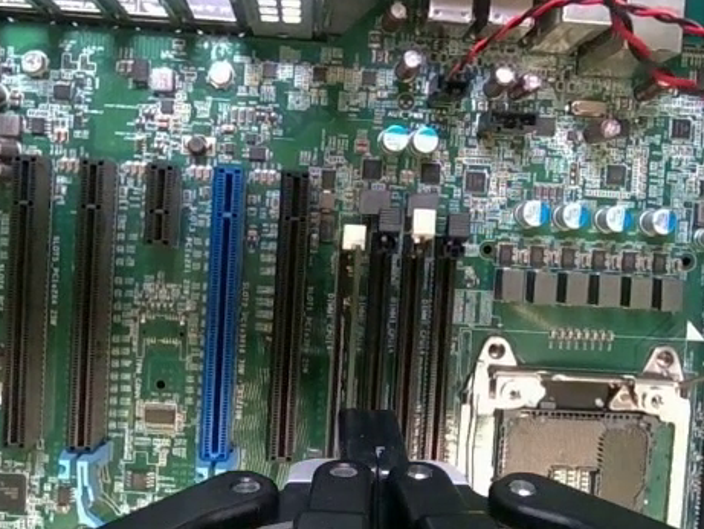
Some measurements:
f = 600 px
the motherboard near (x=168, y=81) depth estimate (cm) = 18.4
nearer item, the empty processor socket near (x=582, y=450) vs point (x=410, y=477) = point (x=410, y=477)
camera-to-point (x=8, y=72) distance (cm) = 18.0
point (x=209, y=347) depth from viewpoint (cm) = 18.2
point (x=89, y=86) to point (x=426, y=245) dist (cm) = 11.7
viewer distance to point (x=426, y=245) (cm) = 18.7
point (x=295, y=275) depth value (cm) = 18.5
